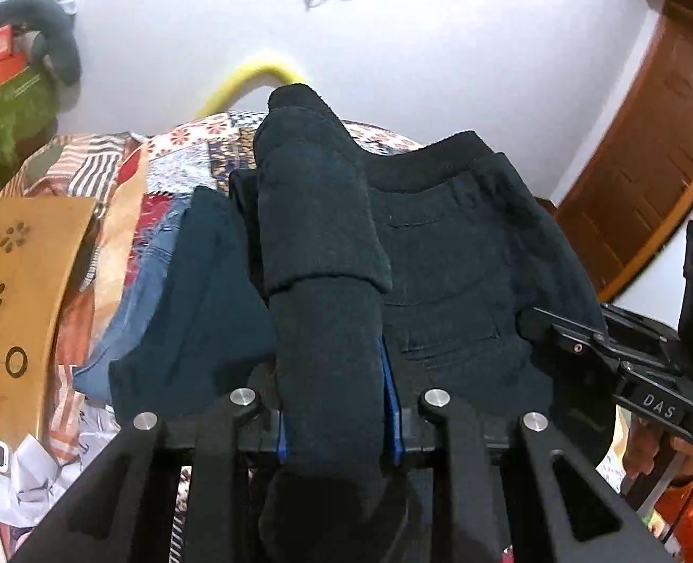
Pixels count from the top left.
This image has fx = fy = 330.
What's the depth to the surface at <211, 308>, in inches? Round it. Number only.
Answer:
15
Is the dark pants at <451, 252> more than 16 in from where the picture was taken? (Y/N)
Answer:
N.
